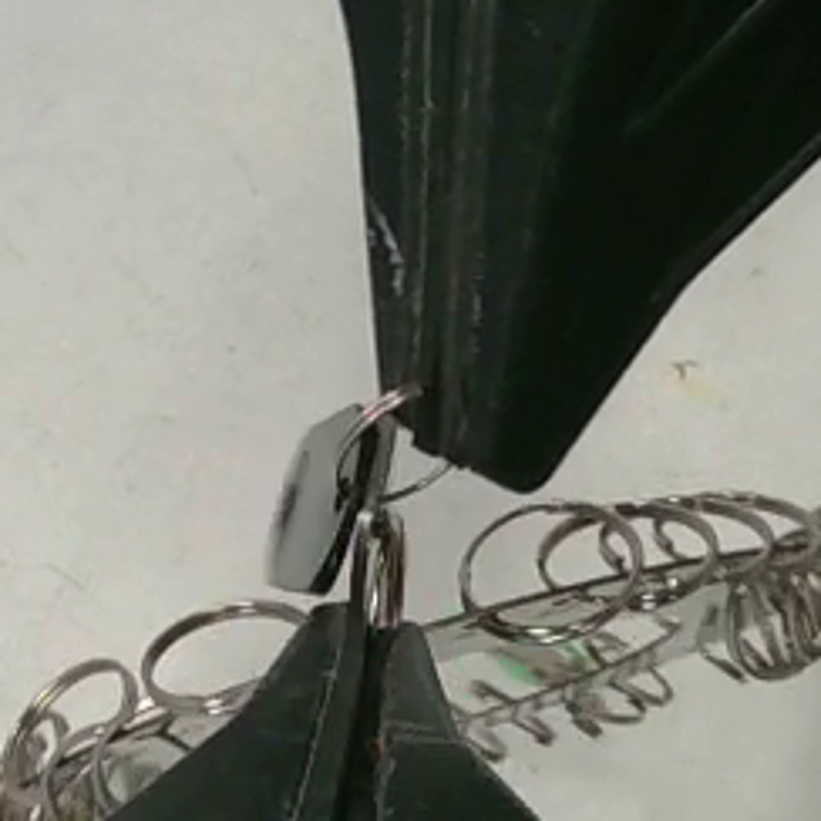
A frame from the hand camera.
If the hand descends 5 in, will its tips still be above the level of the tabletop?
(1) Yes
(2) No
1
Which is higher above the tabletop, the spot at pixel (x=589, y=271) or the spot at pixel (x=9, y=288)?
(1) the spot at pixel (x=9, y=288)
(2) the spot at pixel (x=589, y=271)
2
